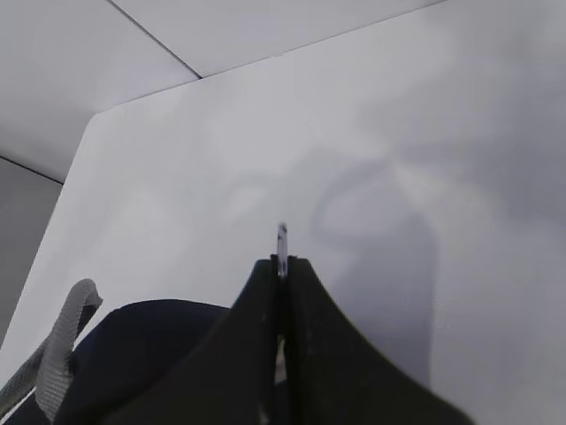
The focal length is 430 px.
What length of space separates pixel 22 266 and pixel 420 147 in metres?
0.979

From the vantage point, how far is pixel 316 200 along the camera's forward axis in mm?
389

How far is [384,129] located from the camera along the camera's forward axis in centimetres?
37.7

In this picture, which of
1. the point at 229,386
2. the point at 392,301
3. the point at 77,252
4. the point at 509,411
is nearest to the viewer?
the point at 229,386

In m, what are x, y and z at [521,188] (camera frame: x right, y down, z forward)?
(0.160, -0.005, 0.297)

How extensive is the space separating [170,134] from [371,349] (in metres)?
0.524

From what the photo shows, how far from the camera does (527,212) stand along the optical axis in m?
0.289

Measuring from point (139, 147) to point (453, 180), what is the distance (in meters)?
0.424

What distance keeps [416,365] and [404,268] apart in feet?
0.217

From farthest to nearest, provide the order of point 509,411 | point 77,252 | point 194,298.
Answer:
point 77,252 → point 194,298 → point 509,411

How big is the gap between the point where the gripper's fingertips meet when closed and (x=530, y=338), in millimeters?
213

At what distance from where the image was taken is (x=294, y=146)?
1.410 ft

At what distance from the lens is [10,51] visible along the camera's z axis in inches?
23.43

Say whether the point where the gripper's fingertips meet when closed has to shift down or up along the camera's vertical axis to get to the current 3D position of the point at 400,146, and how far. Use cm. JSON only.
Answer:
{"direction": "up", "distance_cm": 6.7}

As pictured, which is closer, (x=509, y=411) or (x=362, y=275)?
(x=509, y=411)

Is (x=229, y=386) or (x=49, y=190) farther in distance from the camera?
(x=49, y=190)

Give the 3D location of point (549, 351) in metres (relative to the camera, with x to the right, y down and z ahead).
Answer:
(0.154, 0.090, 0.255)

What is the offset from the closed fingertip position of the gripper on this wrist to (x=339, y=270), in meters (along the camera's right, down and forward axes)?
(0.045, 0.035, 0.230)

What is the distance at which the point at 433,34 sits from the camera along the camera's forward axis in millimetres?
386

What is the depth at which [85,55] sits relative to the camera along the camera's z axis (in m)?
0.571

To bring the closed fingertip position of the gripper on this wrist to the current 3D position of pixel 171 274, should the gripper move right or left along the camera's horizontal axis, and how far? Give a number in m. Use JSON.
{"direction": "left", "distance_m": 0.119}

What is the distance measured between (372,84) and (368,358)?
0.362m

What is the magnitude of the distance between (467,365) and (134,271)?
1.179 feet

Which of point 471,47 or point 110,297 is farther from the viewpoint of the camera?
point 110,297

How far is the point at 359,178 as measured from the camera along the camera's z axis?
0.372 meters

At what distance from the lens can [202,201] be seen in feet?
1.565

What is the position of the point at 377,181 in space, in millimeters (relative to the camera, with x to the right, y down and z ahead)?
(77, -13, 362)
